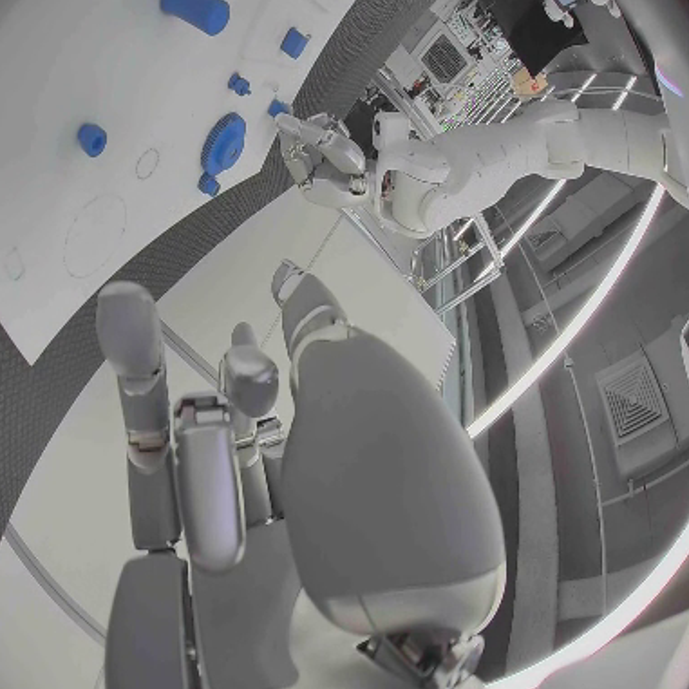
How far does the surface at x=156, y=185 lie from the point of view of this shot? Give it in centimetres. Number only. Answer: 16.7
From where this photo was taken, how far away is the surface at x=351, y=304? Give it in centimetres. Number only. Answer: 135.6
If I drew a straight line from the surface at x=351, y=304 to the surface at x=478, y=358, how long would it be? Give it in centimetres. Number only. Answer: 223.5
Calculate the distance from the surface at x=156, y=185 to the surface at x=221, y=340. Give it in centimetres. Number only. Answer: 95.1
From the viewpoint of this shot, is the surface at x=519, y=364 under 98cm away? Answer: no
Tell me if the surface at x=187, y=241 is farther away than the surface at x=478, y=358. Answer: no
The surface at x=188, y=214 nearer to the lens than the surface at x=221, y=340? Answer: yes
